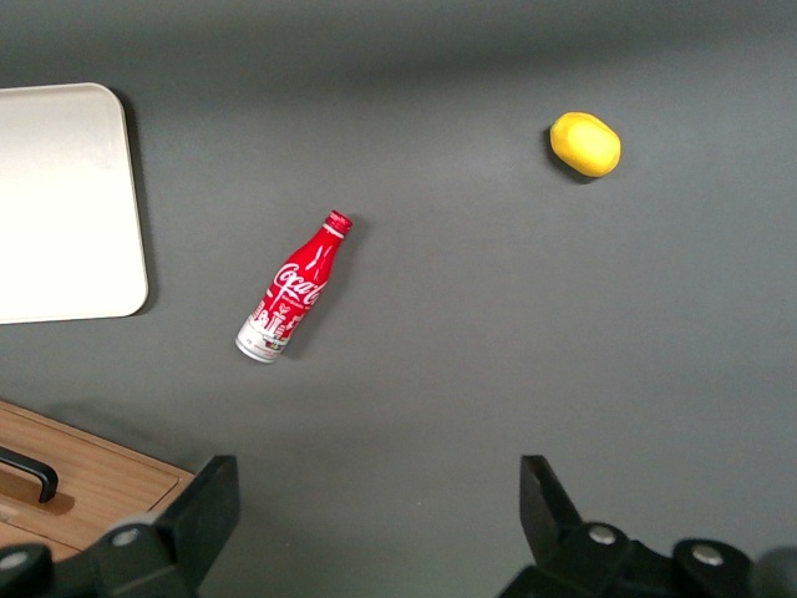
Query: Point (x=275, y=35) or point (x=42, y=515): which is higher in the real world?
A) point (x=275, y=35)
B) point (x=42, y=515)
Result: B)
